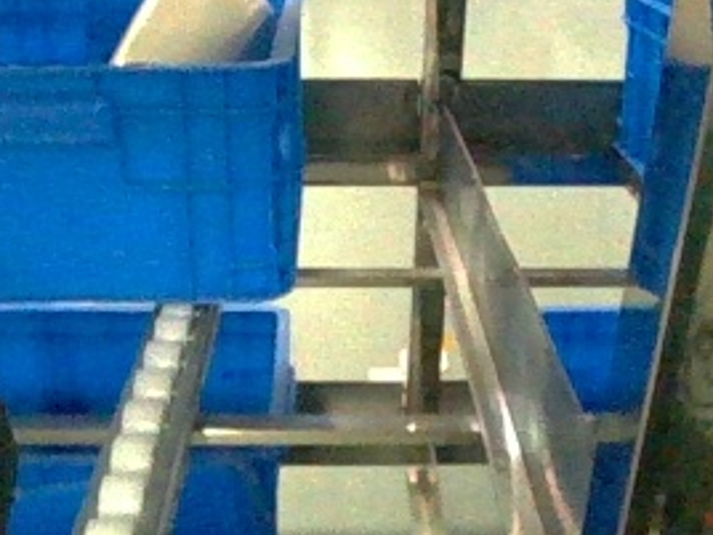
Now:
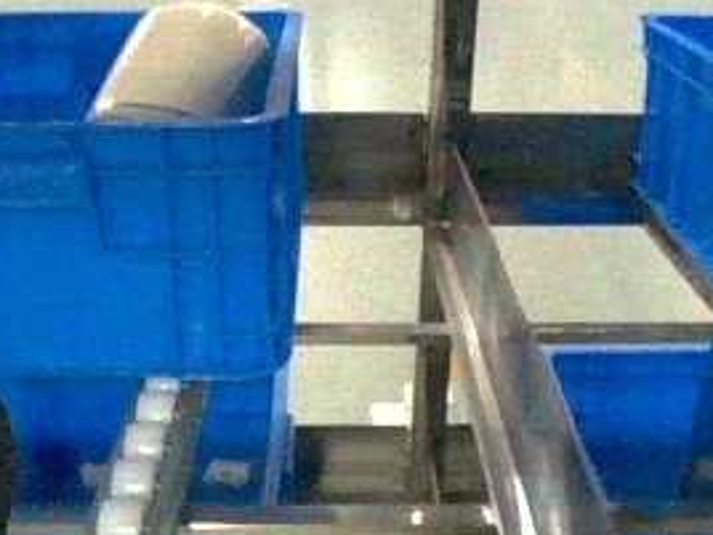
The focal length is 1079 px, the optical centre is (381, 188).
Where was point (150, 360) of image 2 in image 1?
[166, 286]
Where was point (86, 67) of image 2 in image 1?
[99, 36]
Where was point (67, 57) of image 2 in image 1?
[82, 26]
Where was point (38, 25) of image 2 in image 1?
out of view
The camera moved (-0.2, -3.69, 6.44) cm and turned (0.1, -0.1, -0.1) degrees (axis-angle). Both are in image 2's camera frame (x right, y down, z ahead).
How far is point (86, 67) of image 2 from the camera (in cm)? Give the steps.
Same point in image 1: (99, 36)
Lens distortion: small
Without the rotation = (99, 36) rotated by (-0.1, 0.1, 0.1) degrees = (101, 37)
Shift in y = 37 - 67 = -30 px
Pixels from centre = 37 - 188 = -151 px
Depth = (focal length * move down - pixels from centre * move ahead) / shift = (1079 * (-3.69) - (-151) * 6.44) / (-30) = (-3981.51 - (-972.44)) / (-30) = -3009.07 / (-30) = 100.3 cm
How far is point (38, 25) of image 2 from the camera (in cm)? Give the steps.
Same point in image 1: out of view, so can't triangulate
Depth: about 101.3 cm
